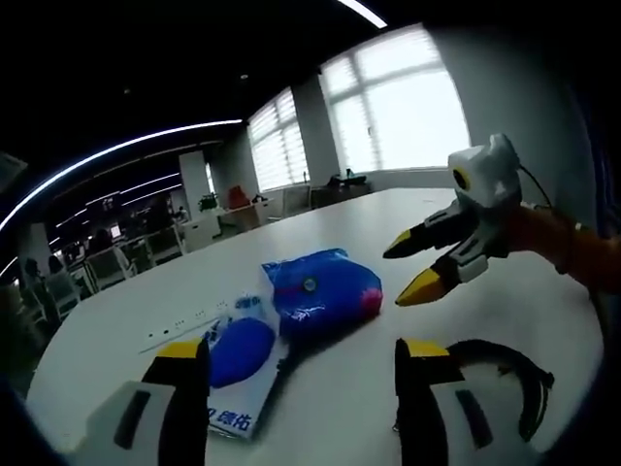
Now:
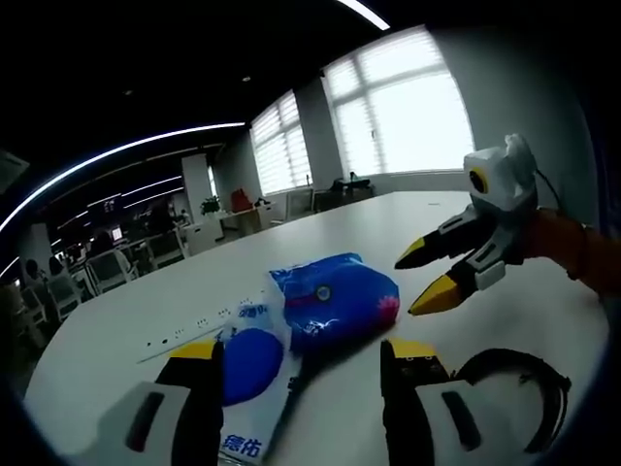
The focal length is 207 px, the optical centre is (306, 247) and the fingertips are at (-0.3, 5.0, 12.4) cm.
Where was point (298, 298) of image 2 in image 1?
[286, 288]
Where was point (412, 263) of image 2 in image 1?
[399, 254]
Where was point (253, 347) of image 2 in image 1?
[247, 334]
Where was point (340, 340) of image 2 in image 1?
[326, 326]
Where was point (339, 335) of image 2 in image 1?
[325, 322]
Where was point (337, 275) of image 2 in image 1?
[322, 268]
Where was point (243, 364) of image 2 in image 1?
[236, 350]
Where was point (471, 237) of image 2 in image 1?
[455, 230]
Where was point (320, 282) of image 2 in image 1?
[307, 274]
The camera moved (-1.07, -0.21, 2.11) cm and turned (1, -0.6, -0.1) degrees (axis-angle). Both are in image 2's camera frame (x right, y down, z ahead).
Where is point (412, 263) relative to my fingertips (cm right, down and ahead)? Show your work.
Match in image 1: (399, 254)
Lens distortion: too large to triangulate
Depth ≈ 21.4 cm
Right of the camera ≈ 12.2 cm
Down from the camera ≈ 1.8 cm
From the fingertips = (right, down, depth) − fingertips = (12.2, 1.8, 21.4) − (-0.3, 5.0, 12.4) = (12.5, -3.2, 9.0) cm
Is that point where the fingertips would close? no
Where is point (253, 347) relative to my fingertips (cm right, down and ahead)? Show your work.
Match in image 1: (247, 334)
Lens distortion: too large to triangulate
Depth ≈ 20.3 cm
Right of the camera ≈ -5.8 cm
Down from the camera ≈ 10.9 cm
From the fingertips = (right, down, depth) − fingertips = (-5.8, 10.9, 20.3) − (-0.3, 5.0, 12.4) = (-5.5, 5.9, 7.9) cm
Is that point where the fingertips would close? no
